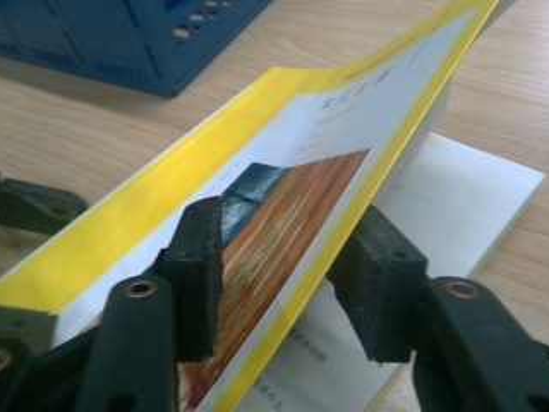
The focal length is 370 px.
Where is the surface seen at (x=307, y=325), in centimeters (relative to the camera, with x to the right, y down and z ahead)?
(1.1, 4.2, 13.2)

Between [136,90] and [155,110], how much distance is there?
1.35 inches

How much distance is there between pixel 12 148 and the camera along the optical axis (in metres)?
0.245

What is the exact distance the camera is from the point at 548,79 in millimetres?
201

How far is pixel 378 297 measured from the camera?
75mm

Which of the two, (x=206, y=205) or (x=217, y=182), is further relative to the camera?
(x=217, y=182)

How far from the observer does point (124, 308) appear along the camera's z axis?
62mm

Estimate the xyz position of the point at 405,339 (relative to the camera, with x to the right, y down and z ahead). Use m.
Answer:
(0.027, 0.027, 0.078)

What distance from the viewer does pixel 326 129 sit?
156mm

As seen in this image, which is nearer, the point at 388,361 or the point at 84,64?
the point at 388,361

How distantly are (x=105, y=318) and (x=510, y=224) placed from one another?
0.153 meters

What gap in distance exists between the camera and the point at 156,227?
16.2 centimetres

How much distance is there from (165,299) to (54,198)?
14.2 cm

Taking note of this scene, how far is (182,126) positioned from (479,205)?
0.164 m

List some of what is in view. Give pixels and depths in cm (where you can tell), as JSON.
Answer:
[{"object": "white page", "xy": [476, 198], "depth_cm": 15.9}, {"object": "lifted cover", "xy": [295, 172]}]

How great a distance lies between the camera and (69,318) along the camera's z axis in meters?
0.141

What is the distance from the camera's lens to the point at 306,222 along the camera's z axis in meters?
0.098

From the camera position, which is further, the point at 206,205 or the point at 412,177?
the point at 412,177
